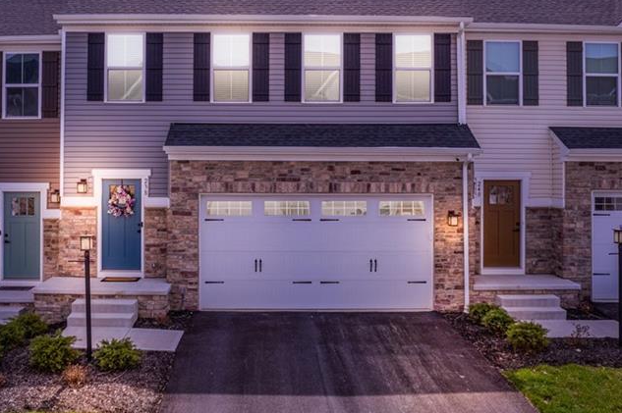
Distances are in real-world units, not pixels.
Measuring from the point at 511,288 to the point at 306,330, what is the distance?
5.12 meters

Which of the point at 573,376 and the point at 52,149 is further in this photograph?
the point at 52,149

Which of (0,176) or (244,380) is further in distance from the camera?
(0,176)

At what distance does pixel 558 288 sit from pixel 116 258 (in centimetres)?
1077

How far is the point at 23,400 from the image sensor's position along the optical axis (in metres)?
8.58

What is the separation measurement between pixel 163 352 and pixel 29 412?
2886mm

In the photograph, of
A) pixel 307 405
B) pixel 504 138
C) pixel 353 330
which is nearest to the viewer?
pixel 307 405

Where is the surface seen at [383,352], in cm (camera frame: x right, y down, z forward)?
(137, 279, 1136)

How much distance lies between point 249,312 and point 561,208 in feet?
27.2

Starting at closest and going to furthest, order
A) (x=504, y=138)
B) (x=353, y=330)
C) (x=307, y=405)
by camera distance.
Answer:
1. (x=307, y=405)
2. (x=353, y=330)
3. (x=504, y=138)

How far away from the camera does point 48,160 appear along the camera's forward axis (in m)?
14.3

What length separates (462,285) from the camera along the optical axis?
46.1ft

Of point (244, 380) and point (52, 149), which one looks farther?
point (52, 149)

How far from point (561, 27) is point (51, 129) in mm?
13696

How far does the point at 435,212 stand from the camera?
14.0 metres

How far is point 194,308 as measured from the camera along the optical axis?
44.1ft

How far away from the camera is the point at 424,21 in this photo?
1433 cm

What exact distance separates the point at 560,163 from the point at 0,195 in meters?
14.4

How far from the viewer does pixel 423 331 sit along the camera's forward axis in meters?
12.7

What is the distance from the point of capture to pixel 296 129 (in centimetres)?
1419

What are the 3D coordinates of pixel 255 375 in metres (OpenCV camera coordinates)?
(-0.97, 2.92, 10.10)

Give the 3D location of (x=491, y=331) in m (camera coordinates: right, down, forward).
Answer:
(3.73, 2.57, 12.48)

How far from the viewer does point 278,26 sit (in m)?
14.3
